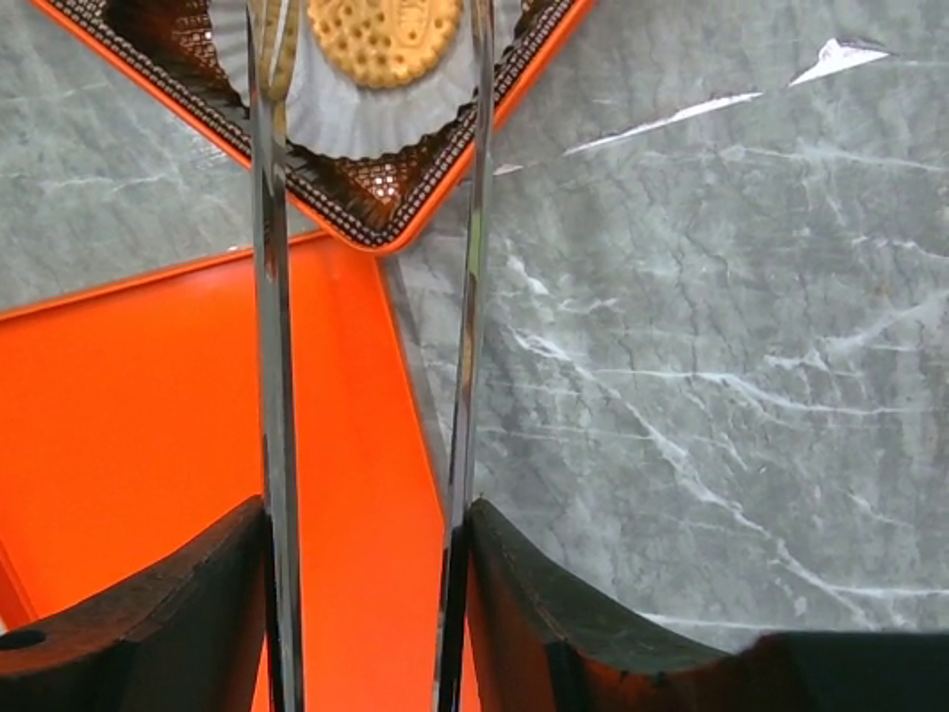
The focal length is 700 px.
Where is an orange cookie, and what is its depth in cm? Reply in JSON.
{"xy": [379, 36], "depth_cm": 21.2}
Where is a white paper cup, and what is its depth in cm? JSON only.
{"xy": [361, 120], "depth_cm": 22.2}
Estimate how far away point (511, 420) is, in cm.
26.8
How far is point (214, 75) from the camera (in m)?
0.219
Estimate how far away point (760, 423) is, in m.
0.260
